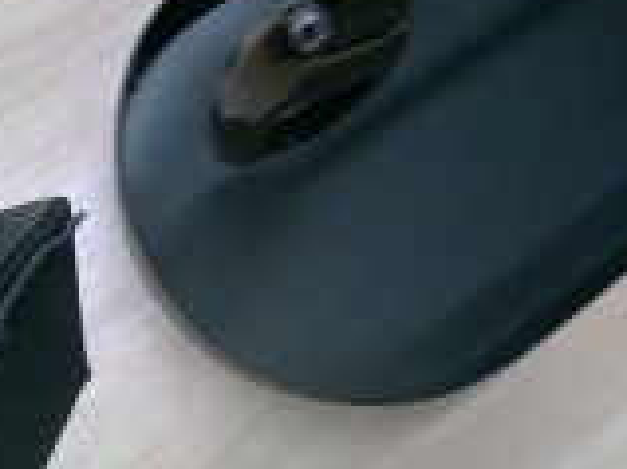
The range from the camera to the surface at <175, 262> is 26 cm.
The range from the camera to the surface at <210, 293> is 26 cm.
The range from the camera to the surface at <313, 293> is 27 cm.
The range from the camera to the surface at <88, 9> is 27 cm.
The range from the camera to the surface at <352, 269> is 28 cm.
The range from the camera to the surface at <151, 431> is 25 cm.
